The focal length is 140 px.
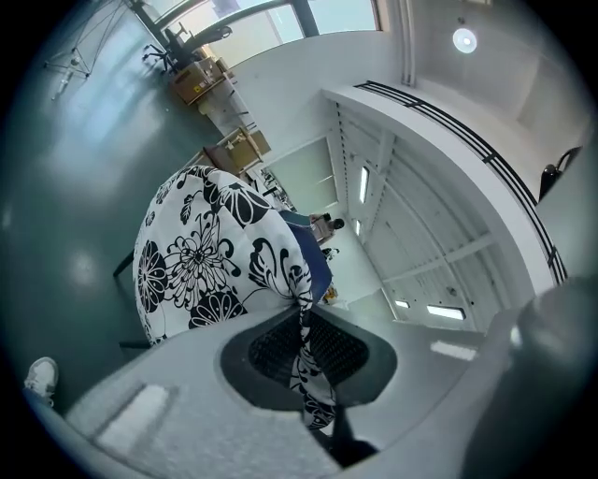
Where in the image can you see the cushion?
(210,257)

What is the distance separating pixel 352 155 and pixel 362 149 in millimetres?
423

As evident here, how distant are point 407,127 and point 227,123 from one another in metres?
2.909

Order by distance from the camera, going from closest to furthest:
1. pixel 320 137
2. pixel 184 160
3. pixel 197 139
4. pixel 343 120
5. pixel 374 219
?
pixel 184 160 < pixel 197 139 < pixel 343 120 < pixel 320 137 < pixel 374 219

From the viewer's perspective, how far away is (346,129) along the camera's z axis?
9.497 ft

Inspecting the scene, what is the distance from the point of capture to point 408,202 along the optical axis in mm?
2172

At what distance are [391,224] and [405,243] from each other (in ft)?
1.856

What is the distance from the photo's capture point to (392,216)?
115.97 inches

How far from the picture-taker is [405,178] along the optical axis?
1.941 meters

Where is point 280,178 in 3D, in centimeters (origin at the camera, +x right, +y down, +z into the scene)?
(-58.4, -180.6, 408.2)

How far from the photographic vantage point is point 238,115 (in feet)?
6.599

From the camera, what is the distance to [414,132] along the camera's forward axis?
1.078 m

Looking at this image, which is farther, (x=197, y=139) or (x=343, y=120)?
(x=343, y=120)

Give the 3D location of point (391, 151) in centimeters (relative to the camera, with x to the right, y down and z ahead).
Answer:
(151.0, -143.9, 189.5)

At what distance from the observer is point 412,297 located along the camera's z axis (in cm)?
336.2

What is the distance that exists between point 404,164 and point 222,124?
3.280 m

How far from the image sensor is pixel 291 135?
9.846ft

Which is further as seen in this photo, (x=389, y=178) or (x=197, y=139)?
(x=389, y=178)
